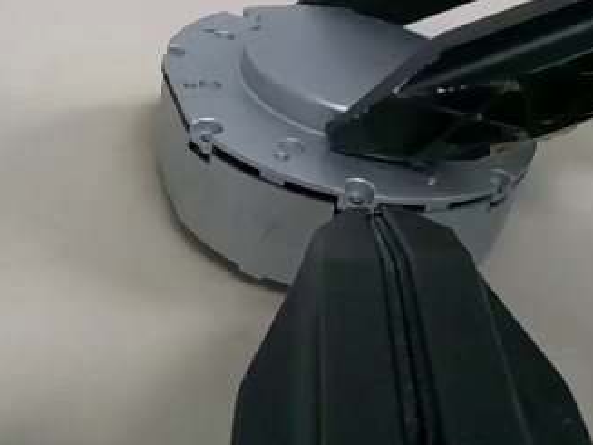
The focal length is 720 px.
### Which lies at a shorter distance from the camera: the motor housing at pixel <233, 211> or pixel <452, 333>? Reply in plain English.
In the depth comparison of the motor housing at pixel <233, 211> and pixel <452, 333>, the closer one is pixel <452, 333>.

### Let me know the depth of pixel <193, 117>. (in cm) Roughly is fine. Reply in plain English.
In camera coordinates, pixel <193, 117> has a depth of 15 cm.

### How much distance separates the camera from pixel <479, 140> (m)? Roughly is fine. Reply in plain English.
The distance from the camera to pixel <479, 140> is 0.14 m.

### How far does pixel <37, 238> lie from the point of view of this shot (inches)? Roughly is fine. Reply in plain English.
From where the picture was taken, pixel <37, 238> is about 7 in away.

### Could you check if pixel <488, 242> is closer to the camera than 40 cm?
yep

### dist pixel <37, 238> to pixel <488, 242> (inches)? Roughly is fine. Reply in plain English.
In the real scene, pixel <37, 238> and pixel <488, 242> are separated by 4 in, point to point.

